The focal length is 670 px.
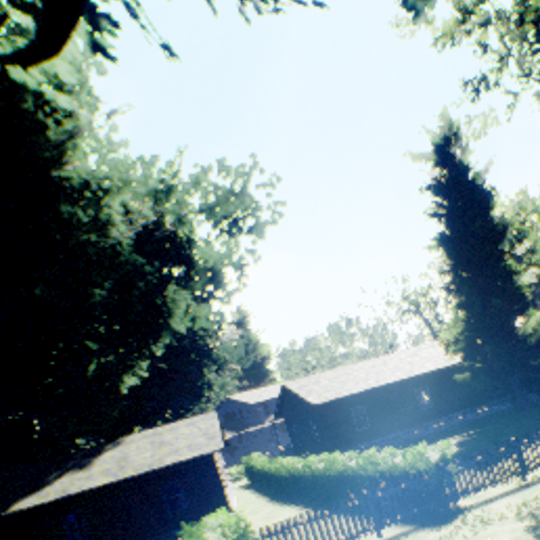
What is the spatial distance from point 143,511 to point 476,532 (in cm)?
2421

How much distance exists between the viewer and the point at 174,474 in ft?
115

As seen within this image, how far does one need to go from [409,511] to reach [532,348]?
82.1 feet

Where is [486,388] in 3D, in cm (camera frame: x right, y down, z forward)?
(1392, 756, 4126)

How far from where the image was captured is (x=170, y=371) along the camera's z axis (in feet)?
179

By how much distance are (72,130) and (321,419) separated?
25334mm

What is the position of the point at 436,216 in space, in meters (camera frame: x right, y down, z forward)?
(11.37, -3.38, 46.22)

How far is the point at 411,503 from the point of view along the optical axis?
17.8 metres

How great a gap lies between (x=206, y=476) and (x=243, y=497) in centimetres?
954

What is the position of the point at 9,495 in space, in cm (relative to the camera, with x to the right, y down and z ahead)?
(-1325, 1182, 3568)

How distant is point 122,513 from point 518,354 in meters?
25.3

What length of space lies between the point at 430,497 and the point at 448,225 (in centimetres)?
2967

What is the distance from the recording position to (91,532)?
34.3 m

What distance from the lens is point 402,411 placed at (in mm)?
44820

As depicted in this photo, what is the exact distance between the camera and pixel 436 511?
18.0 m

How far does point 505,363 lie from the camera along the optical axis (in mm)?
42667

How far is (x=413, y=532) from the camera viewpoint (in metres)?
16.6

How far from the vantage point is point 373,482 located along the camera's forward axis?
73.7 ft
